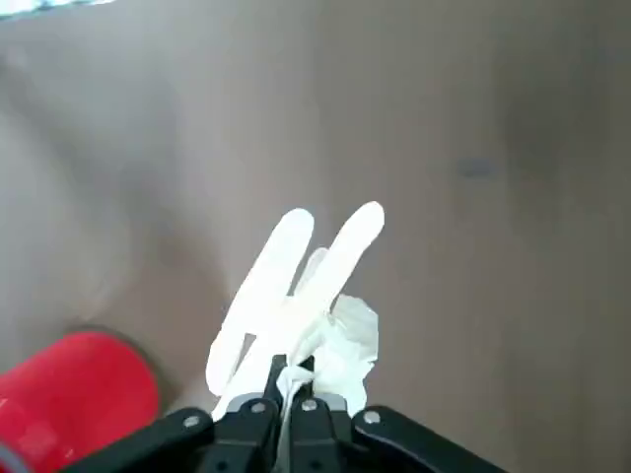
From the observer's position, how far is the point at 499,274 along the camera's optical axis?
18.57 inches

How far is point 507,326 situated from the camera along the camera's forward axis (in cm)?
48.2

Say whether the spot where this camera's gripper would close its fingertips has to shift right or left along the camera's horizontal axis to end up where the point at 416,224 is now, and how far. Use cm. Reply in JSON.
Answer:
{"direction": "right", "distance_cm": 13.1}

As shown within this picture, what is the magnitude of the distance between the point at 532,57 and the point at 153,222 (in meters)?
0.50

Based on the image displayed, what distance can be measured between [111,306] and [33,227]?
15.3 centimetres

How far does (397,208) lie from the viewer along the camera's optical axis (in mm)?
469

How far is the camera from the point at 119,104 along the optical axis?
0.48 metres

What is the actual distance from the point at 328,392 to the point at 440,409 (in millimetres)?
446

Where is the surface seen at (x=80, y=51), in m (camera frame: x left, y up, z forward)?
(0.295, 0.233, 0.472)

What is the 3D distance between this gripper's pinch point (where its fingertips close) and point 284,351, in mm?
17

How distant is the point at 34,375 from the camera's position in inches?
16.30

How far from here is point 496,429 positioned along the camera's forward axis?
1.669ft

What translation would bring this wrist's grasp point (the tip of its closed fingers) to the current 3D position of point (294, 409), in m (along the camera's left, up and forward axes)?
(-0.002, 0.005, -0.046)

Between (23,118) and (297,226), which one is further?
(23,118)

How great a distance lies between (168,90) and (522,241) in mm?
473

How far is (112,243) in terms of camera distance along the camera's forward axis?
0.52 meters

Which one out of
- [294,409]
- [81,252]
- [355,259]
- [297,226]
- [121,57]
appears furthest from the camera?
[81,252]

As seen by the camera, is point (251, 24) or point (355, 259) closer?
point (355, 259)

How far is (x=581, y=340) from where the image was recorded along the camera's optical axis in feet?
1.56

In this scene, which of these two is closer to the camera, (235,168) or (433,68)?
(433,68)

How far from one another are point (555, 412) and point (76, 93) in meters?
0.74

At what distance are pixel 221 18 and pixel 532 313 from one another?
525 mm

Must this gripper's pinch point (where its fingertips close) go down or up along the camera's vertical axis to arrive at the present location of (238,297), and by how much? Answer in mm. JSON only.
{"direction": "up", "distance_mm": 26}

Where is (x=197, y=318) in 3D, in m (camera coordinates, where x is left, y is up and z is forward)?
(0.163, -0.111, 0.522)

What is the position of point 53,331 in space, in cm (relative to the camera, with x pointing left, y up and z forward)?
(38.1, -13.6, 54.9)

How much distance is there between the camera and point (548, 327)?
47.7 cm

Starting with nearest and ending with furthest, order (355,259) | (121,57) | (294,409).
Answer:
(294,409) < (355,259) < (121,57)
